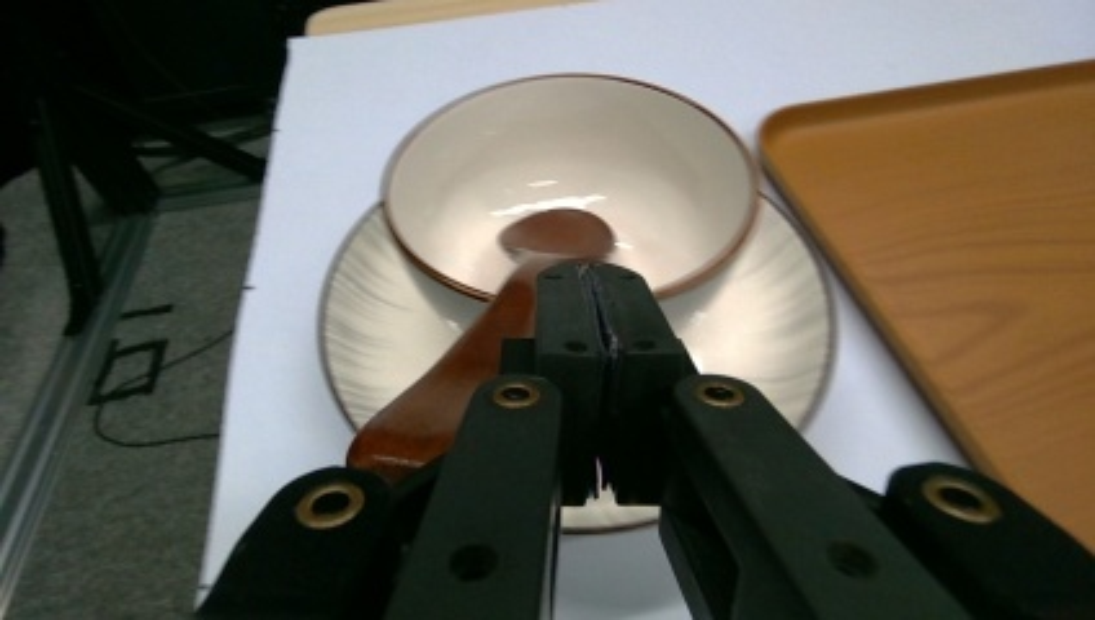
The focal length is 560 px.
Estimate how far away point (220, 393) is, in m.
0.99
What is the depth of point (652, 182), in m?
0.21
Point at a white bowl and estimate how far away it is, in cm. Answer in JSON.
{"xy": [595, 143], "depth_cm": 21.8}
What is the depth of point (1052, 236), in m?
0.25
